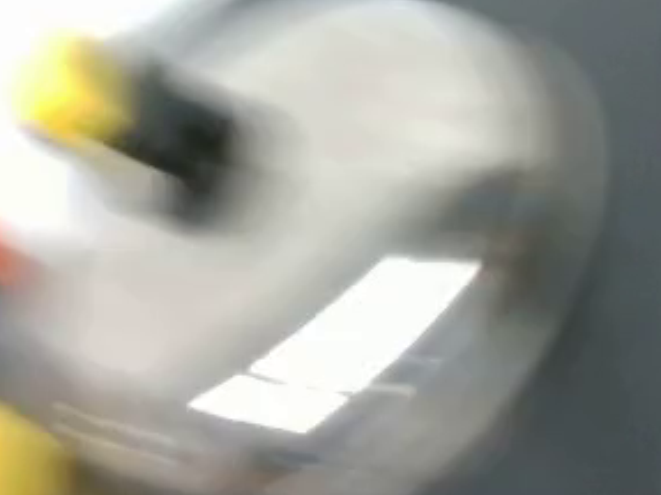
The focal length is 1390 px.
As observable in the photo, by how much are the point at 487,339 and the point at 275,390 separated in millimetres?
86

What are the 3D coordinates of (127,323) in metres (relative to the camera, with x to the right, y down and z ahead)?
(-0.077, 0.029, 0.529)

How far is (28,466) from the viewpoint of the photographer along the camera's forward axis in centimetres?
49.3

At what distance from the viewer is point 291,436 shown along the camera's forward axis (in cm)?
42.6

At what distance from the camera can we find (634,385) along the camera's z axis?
1.152 feet

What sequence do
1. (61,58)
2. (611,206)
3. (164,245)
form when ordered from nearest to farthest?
1. (611,206)
2. (164,245)
3. (61,58)

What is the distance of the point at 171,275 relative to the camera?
53.1 centimetres

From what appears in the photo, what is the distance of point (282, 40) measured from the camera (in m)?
0.599

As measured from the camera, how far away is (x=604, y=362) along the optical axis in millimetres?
362

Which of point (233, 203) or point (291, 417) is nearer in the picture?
point (291, 417)

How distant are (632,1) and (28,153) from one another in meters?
0.360

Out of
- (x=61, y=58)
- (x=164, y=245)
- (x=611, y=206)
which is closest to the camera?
(x=611, y=206)

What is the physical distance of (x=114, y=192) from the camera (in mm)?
606

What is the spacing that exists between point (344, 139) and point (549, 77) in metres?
0.090

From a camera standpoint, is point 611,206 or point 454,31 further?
point 454,31

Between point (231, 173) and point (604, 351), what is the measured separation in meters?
0.225

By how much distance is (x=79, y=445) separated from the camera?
1.635 feet

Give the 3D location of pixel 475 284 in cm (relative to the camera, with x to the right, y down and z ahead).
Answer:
(4.3, 1.1, 41.1)

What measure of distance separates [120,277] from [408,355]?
184 mm

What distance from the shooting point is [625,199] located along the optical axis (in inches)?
15.63

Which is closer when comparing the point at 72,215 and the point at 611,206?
the point at 611,206

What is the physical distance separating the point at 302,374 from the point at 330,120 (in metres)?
0.126

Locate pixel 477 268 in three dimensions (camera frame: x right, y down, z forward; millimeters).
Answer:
(44, 6, 416)
